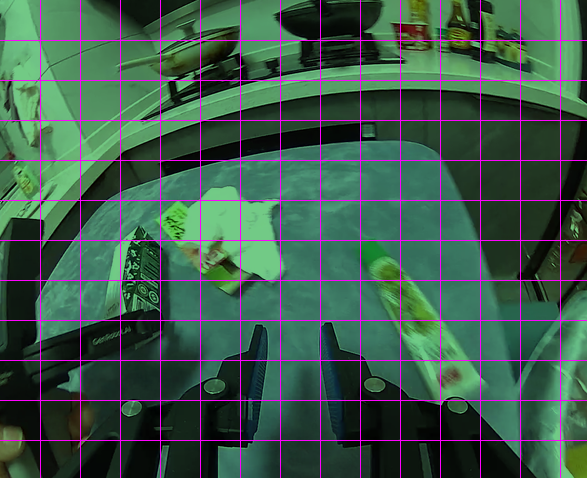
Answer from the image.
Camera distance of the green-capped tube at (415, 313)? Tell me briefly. I'd say 16.8 cm.
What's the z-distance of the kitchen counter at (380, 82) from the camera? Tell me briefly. Roughly 48.4 cm.
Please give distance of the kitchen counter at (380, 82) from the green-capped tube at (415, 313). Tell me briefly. Looks like 49.9 cm.
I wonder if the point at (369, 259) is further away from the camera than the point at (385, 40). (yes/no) No.
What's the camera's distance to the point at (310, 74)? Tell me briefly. About 54.5 cm.
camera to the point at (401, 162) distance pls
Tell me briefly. I'd say 32.3 cm.
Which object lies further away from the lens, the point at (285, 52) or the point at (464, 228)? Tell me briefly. The point at (285, 52) is further.
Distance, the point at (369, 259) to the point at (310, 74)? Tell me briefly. They're about 51.7 cm apart.
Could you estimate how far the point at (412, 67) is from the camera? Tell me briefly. Roughly 48.9 cm.
